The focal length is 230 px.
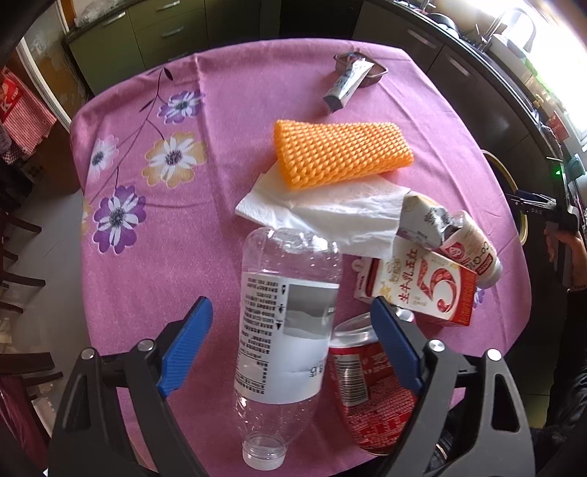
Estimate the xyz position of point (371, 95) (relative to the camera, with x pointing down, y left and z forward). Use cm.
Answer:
(-20.8, -11.5, 25.9)

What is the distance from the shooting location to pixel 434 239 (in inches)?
5.48

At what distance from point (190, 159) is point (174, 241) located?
3.32 inches

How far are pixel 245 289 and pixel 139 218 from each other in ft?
0.475

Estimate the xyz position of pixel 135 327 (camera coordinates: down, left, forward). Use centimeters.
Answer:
(7.4, 13.4, 15.1)

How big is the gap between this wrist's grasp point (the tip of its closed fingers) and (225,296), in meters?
0.065

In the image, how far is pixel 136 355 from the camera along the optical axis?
2.43 inches

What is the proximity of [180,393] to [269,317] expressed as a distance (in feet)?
0.426

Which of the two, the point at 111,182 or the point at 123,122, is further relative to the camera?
the point at 123,122

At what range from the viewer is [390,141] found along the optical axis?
0.654 ft

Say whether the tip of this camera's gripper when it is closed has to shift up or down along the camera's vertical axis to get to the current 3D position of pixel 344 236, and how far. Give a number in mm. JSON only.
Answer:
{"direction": "up", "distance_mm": 38}

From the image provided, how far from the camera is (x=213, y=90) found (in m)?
0.230

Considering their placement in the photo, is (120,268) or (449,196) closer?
(120,268)

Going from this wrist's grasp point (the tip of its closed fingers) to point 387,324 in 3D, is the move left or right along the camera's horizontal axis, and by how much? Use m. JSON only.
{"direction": "right", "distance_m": 0.045}

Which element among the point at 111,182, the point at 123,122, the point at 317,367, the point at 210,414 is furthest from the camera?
the point at 123,122

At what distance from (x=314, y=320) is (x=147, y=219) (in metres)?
0.172

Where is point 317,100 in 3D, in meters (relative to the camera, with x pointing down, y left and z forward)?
(-0.175, -0.032, 0.240)

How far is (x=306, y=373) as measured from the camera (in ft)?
0.337

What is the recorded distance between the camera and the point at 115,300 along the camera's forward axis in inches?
6.07

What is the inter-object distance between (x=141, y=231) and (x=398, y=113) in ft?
1.132

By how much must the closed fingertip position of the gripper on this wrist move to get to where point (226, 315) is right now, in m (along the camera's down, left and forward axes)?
(0.023, 0.050, 0.035)

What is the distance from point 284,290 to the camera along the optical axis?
10.2 centimetres

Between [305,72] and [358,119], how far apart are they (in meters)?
0.112

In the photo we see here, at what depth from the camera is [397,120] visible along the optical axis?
24.9cm

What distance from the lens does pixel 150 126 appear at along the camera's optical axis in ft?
0.683

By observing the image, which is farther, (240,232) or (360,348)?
(240,232)

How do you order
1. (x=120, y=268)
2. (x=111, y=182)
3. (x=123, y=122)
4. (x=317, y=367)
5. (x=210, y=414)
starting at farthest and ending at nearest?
(x=123, y=122)
(x=111, y=182)
(x=120, y=268)
(x=210, y=414)
(x=317, y=367)
